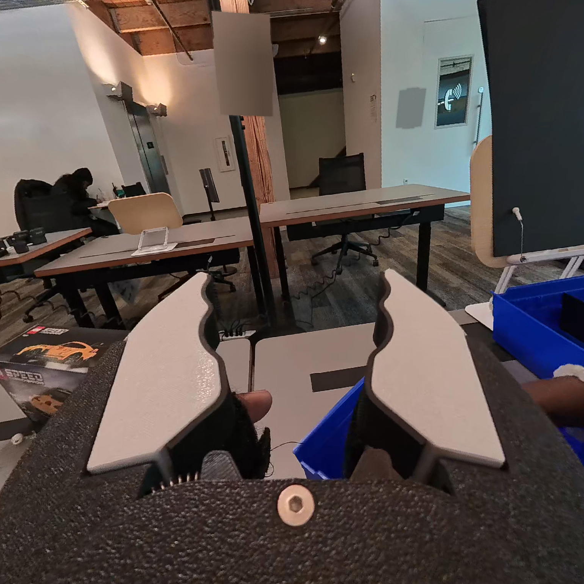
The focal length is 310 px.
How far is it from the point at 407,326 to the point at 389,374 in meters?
0.022

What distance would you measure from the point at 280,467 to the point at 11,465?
1.312 ft

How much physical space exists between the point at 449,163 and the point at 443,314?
5.410m

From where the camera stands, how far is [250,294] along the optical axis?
2690mm

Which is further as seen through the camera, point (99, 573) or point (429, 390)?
point (429, 390)

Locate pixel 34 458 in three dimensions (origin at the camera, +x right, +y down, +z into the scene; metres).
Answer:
(-0.051, 0.033, 0.062)

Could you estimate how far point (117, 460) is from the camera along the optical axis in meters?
0.061

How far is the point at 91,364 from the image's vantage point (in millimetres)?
408

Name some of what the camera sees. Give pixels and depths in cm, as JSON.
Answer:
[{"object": "blue bin", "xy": [327, 441], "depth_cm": 34.7}, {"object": "stand", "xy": [481, 205], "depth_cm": 54.3}, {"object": "lego set box", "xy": [38, 366], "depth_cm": 42.6}]

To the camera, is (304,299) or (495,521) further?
(304,299)

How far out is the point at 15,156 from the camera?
13.116 ft

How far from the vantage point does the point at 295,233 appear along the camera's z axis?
1758 millimetres

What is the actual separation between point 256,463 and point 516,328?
1.575 feet

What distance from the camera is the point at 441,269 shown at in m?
2.680

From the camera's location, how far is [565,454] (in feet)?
0.194

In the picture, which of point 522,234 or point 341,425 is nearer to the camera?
point 341,425

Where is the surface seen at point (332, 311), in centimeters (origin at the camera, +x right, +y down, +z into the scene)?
(30.4, 14.0, 222.3)

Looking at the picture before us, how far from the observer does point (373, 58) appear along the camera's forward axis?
420.9cm
